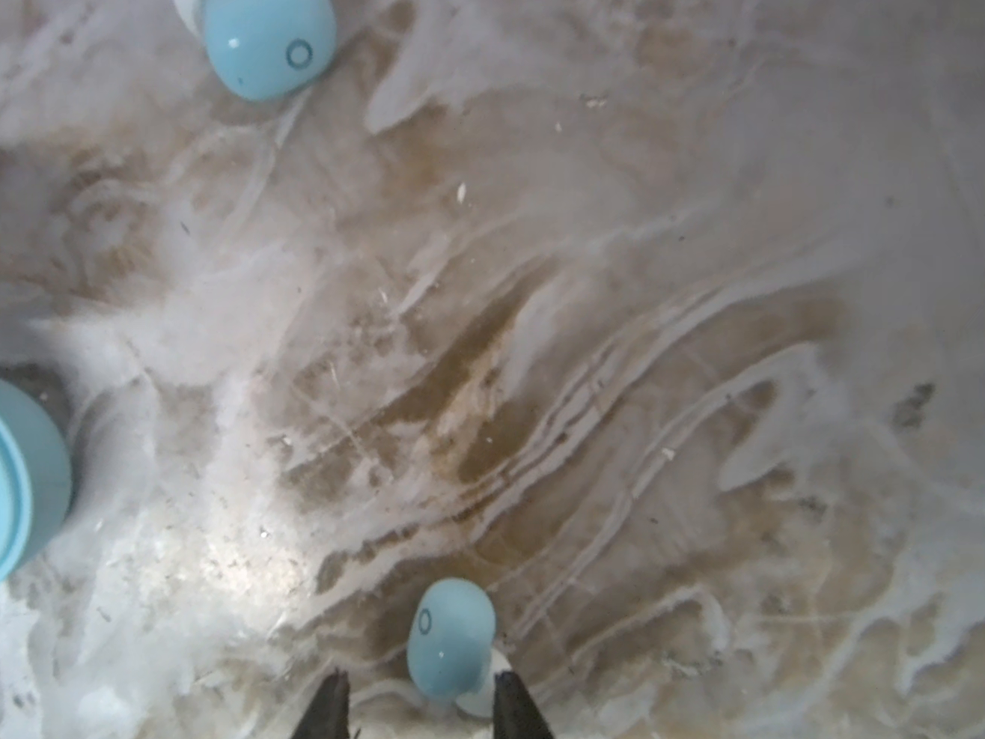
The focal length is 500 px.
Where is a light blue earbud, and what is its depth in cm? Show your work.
Position in the image: (260, 15)
Edges: (198, 35), (335, 35)
Size in the image = 335 - 198 = 137 px
Physical size ≈ 2.2 cm
Depth = focal length * physical size / size in the image = 500 * 2.2 / 137 = 8.0 cm
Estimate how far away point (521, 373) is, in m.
0.098
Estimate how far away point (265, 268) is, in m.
0.096
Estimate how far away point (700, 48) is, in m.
0.089
